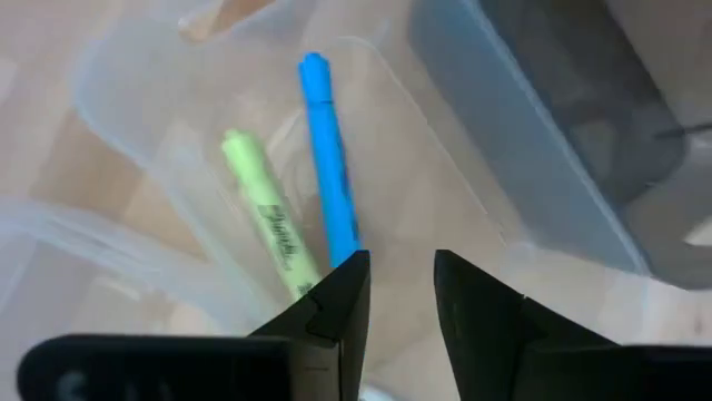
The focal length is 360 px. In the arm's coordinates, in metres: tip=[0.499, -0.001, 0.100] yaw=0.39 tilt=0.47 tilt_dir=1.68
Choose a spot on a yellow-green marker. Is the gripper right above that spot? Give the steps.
Yellow-green marker: pixel (267, 217)
Where the gripper would land: (353, 255)
Offset right in the image ≈ -0.047 m
Offset up in the image ≈ 0.020 m
Image right, in the arm's axes = (cos(yaw), sin(yaw)) = (cos(0.39), sin(0.39)) = (0.925, 0.380)
Image up, in the arm's axes = (-sin(yaw), cos(yaw)) = (-0.380, 0.925)
Move = offset right × image right + offset up × image up = -0.047 × (0.925, 0.380) + 0.020 × (-0.380, 0.925) = (-0.051, 0.001) m
Goal = tip + move = (0.499, -0.001) + (-0.051, 0.001) = (0.448, 0.000) m
Distance to move = √((-0.051)² + 0.001²) = 0.051 m
Lined up (within 0.02 m)? 0.051 ≥ 0.02, so no
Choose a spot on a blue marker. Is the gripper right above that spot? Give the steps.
Blue marker: pixel (328, 173)
Where the gripper would land: (353, 255)
Offset right in the image ≈ -0.015 m
Offset up in the image ≈ 0.044 m
Image right, in the arm's axes = (cos(yaw), sin(yaw)) = (cos(0.39), sin(0.39)) = (0.925, 0.380)
Image up, in the arm's axes = (-sin(yaw), cos(yaw)) = (-0.380, 0.925)
Move = offset right × image right + offset up × image up = -0.015 × (0.925, 0.380) + 0.044 × (-0.380, 0.925) = (-0.031, 0.035) m
Goal = tip + move = (0.499, -0.001) + (-0.031, 0.035) = (0.468, 0.034) m
Distance to move = √((-0.031)² + 0.035²) = 0.047 m
Lined up (within 0.02 m)? 0.047 ≥ 0.02, so no
